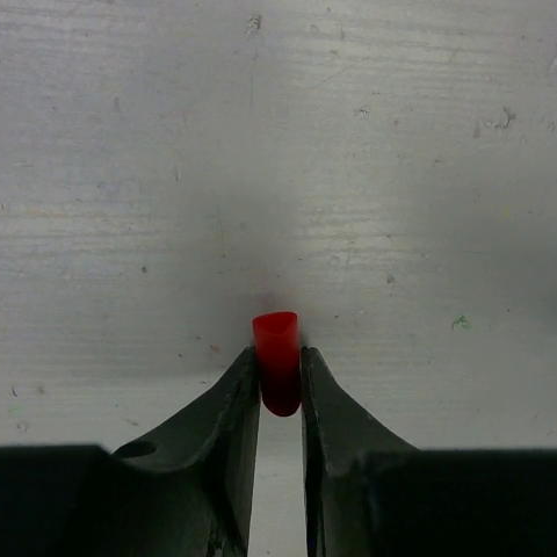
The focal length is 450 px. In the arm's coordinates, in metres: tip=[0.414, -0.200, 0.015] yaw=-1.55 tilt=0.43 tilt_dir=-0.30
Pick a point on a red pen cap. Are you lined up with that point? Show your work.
Red pen cap: at (275, 330)
Where the gripper would land: (287, 356)
Offset right in the image ≈ -0.005 m
Offset up in the image ≈ 0.021 m
Image right, in the arm's axes = (cos(yaw), sin(yaw)) = (cos(-1.55), sin(-1.55)) = (0.021, -1.000)
Image up, in the arm's axes = (-sin(yaw), cos(yaw)) = (1.000, 0.021)
Move = offset right * image right + offset up * image up = -0.005 * (0.021, -1.000) + 0.021 * (1.000, 0.021) = (0.021, 0.005) m
Target = tip + move = (0.414, -0.200) + (0.021, 0.005) = (0.435, -0.195) m
Length of the move = sqrt(0.021^2 + 0.005^2) = 0.022 m
Lined up (within 0.02 m)? 0.022 >= 0.02, so no
